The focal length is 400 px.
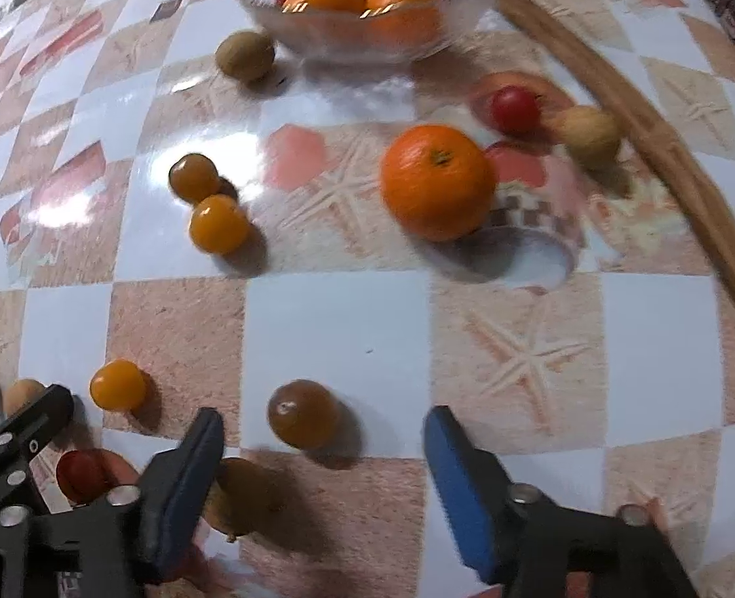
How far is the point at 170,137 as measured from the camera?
16.3 cm

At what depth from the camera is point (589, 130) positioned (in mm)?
125

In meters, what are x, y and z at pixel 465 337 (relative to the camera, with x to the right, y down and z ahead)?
(0.033, 0.013, 0.133)

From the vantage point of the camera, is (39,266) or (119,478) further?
(39,266)

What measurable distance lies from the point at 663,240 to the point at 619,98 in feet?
0.210

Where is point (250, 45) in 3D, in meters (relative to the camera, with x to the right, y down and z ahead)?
(-0.048, -0.111, 0.146)

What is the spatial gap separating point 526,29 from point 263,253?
168mm

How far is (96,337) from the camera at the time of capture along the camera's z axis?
0.144 metres

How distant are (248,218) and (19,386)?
12.7 centimetres

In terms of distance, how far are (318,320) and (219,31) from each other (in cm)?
17.4

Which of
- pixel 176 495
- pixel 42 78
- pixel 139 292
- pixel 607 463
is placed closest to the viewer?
pixel 176 495

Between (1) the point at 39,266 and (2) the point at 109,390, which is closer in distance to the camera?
(2) the point at 109,390

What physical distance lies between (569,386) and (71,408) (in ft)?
0.652

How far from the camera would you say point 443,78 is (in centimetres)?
15.6

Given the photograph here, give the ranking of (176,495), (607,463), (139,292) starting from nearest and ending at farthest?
(176,495) → (607,463) → (139,292)

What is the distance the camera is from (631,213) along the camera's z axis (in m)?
0.136

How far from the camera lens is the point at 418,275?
0.454ft

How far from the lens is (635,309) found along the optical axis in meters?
0.129

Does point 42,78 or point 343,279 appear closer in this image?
point 343,279

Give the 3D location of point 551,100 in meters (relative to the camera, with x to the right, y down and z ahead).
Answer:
(0.084, -0.087, 0.150)

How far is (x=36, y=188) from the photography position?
16.9 centimetres

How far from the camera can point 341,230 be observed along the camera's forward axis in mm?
144
